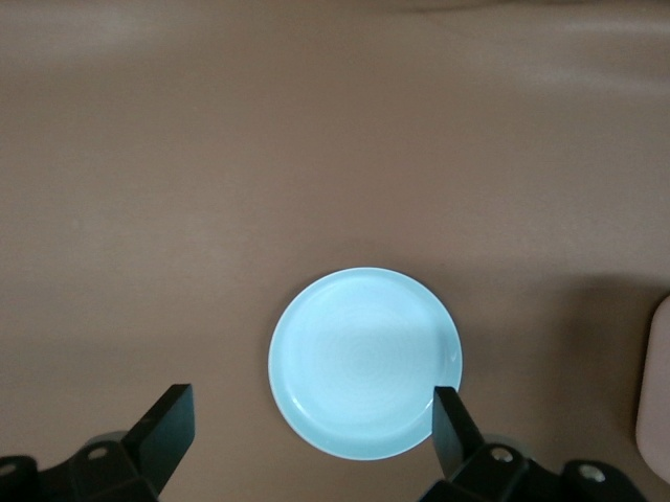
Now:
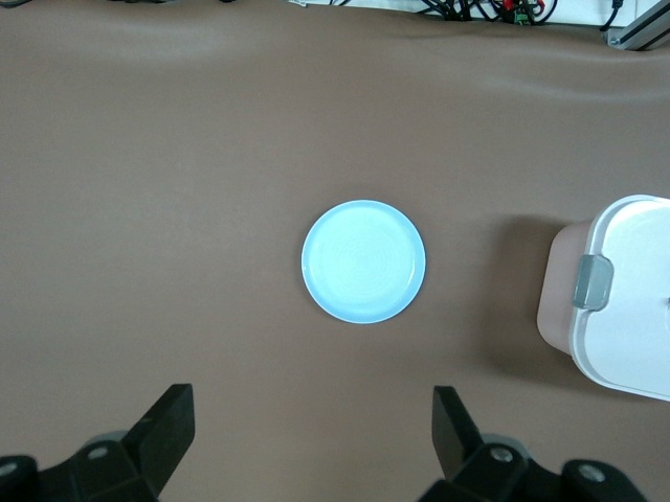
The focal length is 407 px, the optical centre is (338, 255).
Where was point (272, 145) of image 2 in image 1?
[217, 186]
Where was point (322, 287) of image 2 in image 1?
[304, 401]
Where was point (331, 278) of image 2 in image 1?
[316, 388]
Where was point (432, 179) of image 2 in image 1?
[465, 226]
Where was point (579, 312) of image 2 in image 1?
out of view
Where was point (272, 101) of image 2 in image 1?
[214, 118]
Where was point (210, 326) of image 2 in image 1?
hidden
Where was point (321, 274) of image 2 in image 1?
[301, 382]
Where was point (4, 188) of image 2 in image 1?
out of view
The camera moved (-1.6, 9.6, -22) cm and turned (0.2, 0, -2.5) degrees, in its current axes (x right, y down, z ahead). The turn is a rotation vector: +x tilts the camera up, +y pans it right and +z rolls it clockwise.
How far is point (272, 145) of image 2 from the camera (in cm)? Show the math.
In image 1: (217, 186)
Lens distortion: small
Without the rotation = (217, 186) rotated by (-0.2, 0, 2.5) degrees = (220, 182)
Parallax in x = 220 − 272 = -52 px
Pixels from centre = 220 − 338 = -118 px
Depth = (focal length × move right − pixels from centre × move ahead) / parallax = (407 × (-1.6) − (-118) × (-22)) / (-52) = (-651.2 − 2596) / (-52) = -3247.2 / (-52) = 62.4 cm
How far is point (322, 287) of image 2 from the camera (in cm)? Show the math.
In image 1: (304, 401)
Lens distortion: small
Without the rotation = (304, 401) rotated by (-0.2, 0, 2.5) degrees = (298, 401)
Parallax in y = 401 − 287 = 114 px
Pixels from centre = 401 − 255 = 146 px
Depth = (focal length × move down − pixels from centre × move ahead) / parallax = (407 × 9.6 − 146 × (-22)) / 114 = (3907.2 − (-3212)) / 114 = 7119.2 / 114 = 62.4 cm
